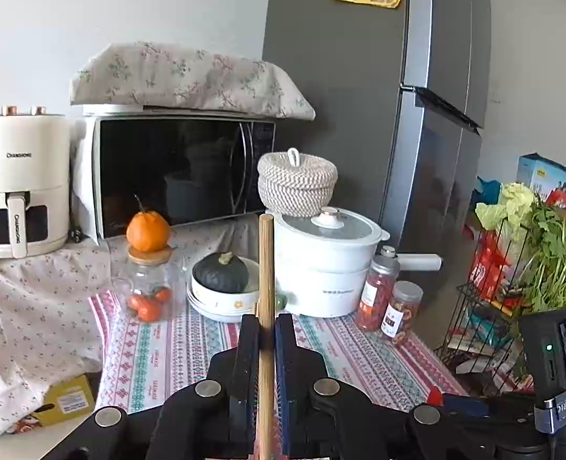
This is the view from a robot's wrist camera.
For this image, determine the depth of point (x=385, y=59). (in cm) A rough figure will do.

75 centimeters

Tell me the distance between the camera and point (x=444, y=102). (in cm) A rough figure will do.

82 centimeters

Which one is more in the foreground, point (x=527, y=134) or point (x=78, y=207)?

point (x=78, y=207)

How far from the camera would you say point (x=472, y=343) is? (in cm) A rough figure will do.

62 centimeters

At what distance from the camera does point (x=423, y=368) appear? (in cm) A rough figure will do.

53 centimeters

Point (x=345, y=136) closer than 50 centimeters to the lens? (Y/N)

N

